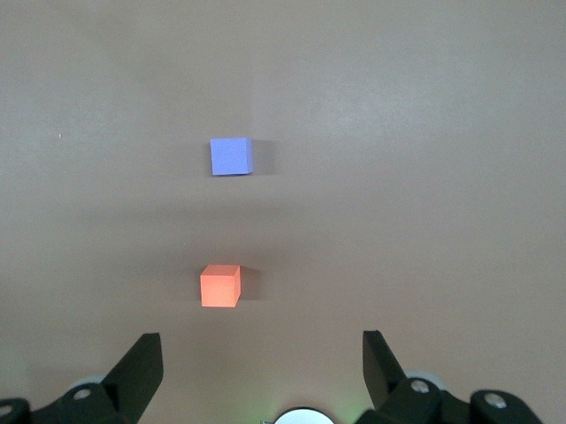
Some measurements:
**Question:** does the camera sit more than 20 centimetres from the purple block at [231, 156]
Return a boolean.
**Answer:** True

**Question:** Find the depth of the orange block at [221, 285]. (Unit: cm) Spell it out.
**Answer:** Sixty-two centimetres.

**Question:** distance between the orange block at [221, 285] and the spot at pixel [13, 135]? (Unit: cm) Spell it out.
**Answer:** Fifty centimetres.

